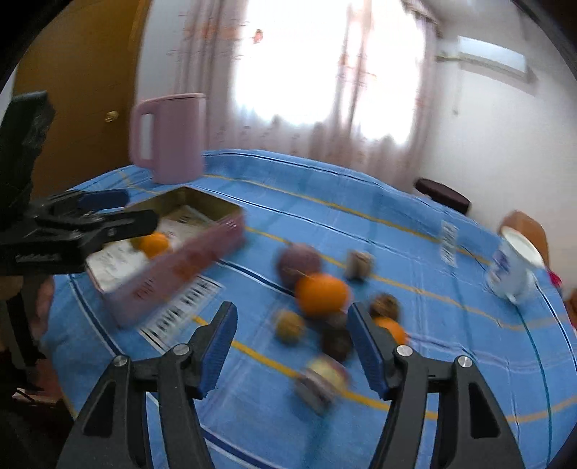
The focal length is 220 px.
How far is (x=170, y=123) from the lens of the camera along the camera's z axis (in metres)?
0.38

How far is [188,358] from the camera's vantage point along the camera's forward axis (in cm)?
6.6

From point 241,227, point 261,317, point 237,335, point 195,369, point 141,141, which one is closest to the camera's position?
point 195,369

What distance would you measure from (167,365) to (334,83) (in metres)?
1.56

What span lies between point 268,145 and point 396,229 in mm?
1068

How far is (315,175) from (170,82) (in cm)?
87.4

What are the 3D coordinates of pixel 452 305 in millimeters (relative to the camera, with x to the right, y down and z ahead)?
(210, 74, 225)

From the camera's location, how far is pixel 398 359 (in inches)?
2.64

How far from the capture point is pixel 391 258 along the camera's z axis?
0.30 meters

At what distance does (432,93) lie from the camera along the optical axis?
5.186ft

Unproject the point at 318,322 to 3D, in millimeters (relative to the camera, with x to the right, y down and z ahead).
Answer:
(26, 69, 199)

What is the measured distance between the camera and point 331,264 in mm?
275

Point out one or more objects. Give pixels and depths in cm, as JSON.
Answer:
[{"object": "purple fruit", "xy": [298, 261], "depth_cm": 20.6}, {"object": "small brown fruit", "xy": [289, 325], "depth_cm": 17.2}]

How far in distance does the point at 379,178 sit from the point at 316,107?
1.02 meters

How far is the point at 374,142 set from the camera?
162.4cm

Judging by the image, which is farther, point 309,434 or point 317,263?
point 317,263

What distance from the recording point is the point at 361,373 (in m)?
0.16

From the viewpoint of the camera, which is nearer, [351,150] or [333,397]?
[333,397]
